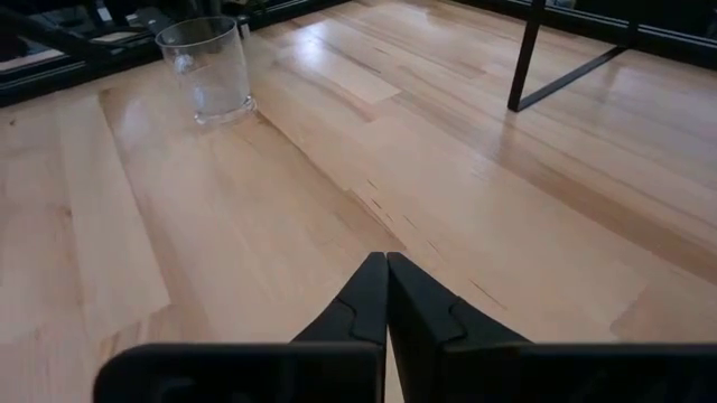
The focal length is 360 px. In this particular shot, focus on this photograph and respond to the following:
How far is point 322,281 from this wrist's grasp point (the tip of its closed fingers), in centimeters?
12.8

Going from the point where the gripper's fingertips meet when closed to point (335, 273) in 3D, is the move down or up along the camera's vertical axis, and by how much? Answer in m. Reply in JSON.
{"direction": "down", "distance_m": 0.026}

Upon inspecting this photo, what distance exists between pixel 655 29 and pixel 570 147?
0.784 feet

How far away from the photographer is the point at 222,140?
34.7cm

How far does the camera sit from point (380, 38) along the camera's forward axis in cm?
48.9

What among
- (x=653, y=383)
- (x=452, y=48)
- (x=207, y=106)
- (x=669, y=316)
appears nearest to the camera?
(x=653, y=383)

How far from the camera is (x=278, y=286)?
0.231 m

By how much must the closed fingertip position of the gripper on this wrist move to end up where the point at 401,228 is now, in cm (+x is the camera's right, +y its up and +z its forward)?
(2.1, 0.1, 14.2)

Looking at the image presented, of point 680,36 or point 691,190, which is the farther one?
point 680,36

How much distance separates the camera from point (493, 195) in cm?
26.5

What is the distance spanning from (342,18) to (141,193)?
16.50 inches

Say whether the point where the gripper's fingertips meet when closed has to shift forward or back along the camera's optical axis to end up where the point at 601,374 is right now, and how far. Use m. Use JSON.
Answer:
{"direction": "back", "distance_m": 0.073}

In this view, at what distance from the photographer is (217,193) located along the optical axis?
0.297 m

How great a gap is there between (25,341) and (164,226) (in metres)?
0.102

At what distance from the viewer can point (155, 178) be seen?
313 mm

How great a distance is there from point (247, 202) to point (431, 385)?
246mm

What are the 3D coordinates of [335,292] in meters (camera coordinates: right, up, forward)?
(-0.012, -0.054, 0.223)

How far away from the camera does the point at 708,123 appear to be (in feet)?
0.996

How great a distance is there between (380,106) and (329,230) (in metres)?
0.161

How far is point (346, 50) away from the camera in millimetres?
470

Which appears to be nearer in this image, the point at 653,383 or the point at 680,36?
the point at 653,383

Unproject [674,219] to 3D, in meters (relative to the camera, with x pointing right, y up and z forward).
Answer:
(0.210, -0.010, 0.237)

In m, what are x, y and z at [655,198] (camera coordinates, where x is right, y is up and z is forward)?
(0.209, 0.004, 0.250)

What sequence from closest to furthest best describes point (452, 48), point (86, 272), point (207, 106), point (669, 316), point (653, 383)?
point (653, 383)
point (669, 316)
point (86, 272)
point (207, 106)
point (452, 48)

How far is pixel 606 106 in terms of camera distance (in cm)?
33.4

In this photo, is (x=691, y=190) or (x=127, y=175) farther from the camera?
(x=127, y=175)
